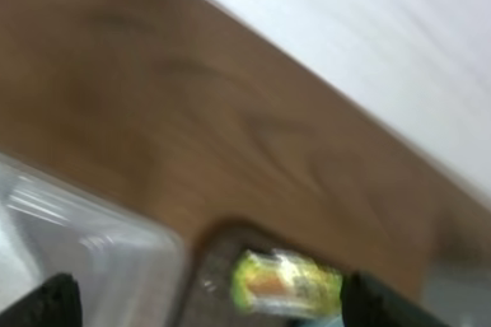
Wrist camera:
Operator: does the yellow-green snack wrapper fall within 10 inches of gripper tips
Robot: Nope
